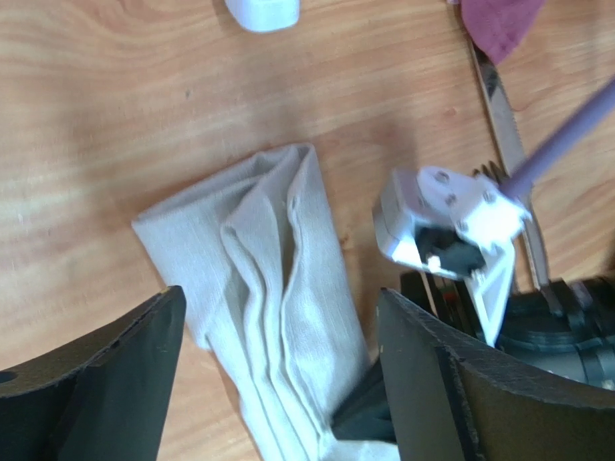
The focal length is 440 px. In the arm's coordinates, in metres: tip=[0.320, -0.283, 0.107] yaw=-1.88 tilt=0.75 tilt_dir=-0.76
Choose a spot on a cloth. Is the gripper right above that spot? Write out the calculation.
Cloth: pixel (238, 239)
Going straight down, the gripper lands at: (217, 246)
Offset right in the picture ~ 0.009 m
Offset up in the picture ~ 0.004 m
Picture right, in the arm's axes = (cos(yaw), sin(yaw)) = (cos(-1.88), sin(-1.88)) = (-0.304, -0.953)
Picture up, in the arm's axes = (-sin(yaw), cos(yaw)) = (0.953, -0.304)
Move = offset right * picture right + offset up * picture up = 0.009 * (-0.304, -0.953) + 0.004 * (0.953, -0.304) = (0.001, -0.010) m
Target = tip + move = (0.320, -0.283) + (0.001, -0.010) = (0.321, -0.293) m
Distance to move = sqrt(0.001**2 + (-0.010)**2) = 0.010 m
Lined up (within 0.02 m)? 0.010 < 0.02, so yes
